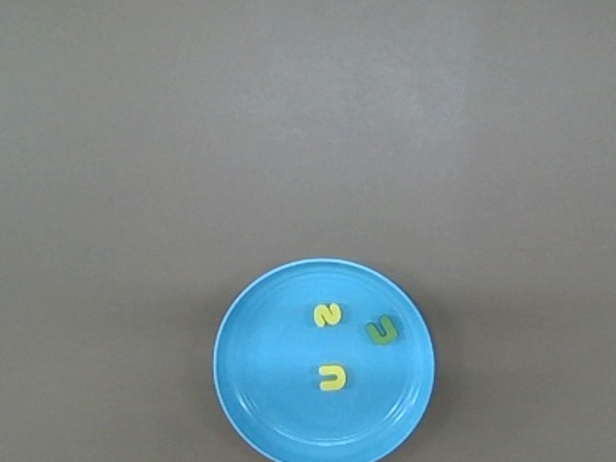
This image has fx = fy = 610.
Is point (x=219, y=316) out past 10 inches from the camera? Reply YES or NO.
YES.
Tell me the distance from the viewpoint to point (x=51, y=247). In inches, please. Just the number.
22.7
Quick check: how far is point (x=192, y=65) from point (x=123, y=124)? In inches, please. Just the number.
3.3
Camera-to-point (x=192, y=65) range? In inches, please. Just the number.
21.7
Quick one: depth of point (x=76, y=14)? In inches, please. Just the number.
21.9
